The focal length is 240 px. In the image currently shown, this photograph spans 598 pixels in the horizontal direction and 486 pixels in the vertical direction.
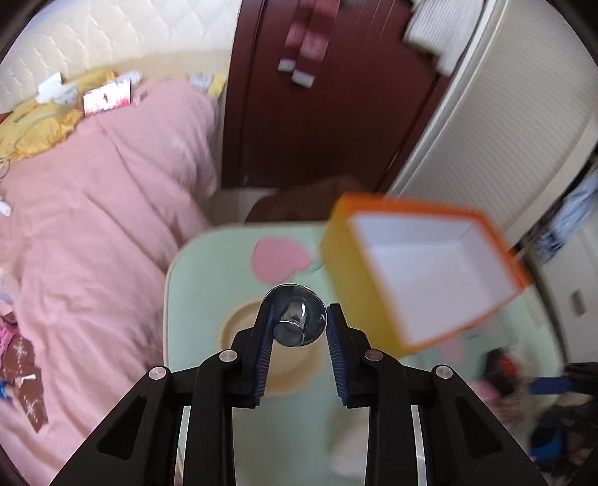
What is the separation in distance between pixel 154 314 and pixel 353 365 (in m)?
0.237

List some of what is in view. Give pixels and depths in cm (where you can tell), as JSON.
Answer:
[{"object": "white cabinet", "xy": [503, 121]}, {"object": "pink quilt", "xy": [93, 209]}, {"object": "green mat", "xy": [208, 270], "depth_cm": 19.2}, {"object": "dark red door", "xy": [319, 109], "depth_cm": 76.9}, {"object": "empty orange box", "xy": [426, 270], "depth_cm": 25.0}]

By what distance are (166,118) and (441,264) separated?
0.558m

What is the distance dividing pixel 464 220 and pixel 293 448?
0.319m

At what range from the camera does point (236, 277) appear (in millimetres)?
195

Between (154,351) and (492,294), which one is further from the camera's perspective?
(492,294)

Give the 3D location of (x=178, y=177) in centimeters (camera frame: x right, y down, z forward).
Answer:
(-19.9, -11.0, 34.2)

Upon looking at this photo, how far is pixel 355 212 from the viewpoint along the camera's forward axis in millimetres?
209

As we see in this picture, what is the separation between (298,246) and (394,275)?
0.106 m

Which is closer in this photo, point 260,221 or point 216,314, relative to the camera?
point 216,314

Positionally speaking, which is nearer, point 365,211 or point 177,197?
point 365,211

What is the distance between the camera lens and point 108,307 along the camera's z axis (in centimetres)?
18.4

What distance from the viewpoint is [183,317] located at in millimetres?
160

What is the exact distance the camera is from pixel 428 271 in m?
0.251

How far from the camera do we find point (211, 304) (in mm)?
174

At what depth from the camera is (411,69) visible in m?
0.630

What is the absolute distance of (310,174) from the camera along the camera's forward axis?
1.019 metres

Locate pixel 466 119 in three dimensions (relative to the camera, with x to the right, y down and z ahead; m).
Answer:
(0.639, -0.481, 0.641)
